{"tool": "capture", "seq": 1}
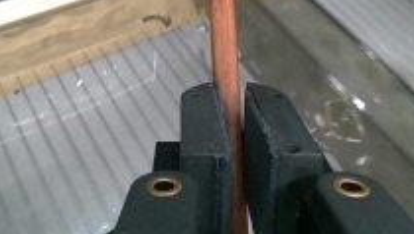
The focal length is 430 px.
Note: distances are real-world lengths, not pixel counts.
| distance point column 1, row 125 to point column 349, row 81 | 177 millimetres |
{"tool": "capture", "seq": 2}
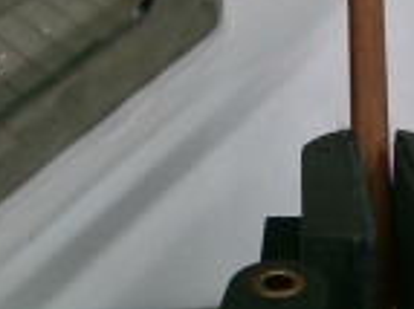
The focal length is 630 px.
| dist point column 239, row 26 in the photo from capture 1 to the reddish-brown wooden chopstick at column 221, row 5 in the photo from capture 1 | 110 millimetres |
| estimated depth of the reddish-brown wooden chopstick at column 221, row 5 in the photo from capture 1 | 107 millimetres |
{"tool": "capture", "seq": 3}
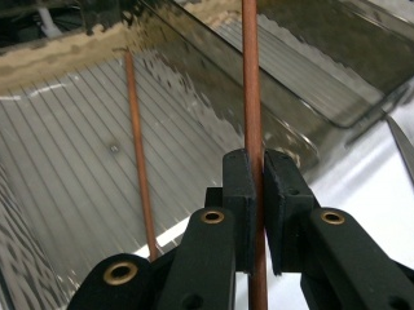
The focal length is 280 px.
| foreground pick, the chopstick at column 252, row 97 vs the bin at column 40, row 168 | the chopstick |
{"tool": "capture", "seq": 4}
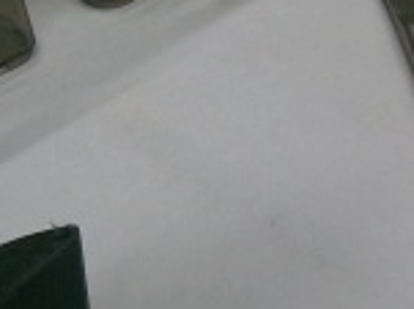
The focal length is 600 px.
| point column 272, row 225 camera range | 160 millimetres |
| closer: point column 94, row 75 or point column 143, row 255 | point column 143, row 255 |
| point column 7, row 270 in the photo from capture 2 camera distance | 181 millimetres |
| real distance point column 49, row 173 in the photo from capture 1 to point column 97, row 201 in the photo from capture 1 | 28 millimetres |
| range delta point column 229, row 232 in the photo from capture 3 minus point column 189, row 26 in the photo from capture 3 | -180 millimetres |
